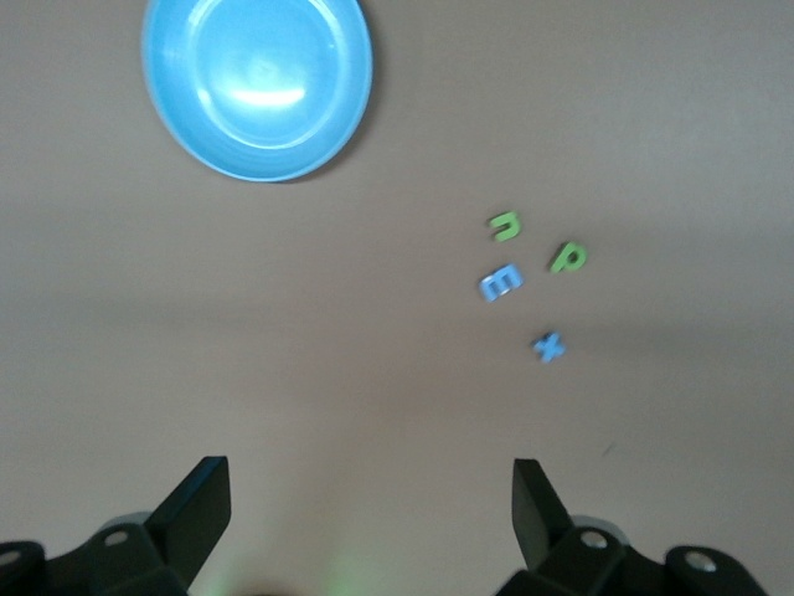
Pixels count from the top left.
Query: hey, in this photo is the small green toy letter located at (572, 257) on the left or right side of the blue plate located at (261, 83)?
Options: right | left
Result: right
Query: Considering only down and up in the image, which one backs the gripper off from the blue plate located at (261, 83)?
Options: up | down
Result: down
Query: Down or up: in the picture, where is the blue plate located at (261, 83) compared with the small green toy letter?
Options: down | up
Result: up
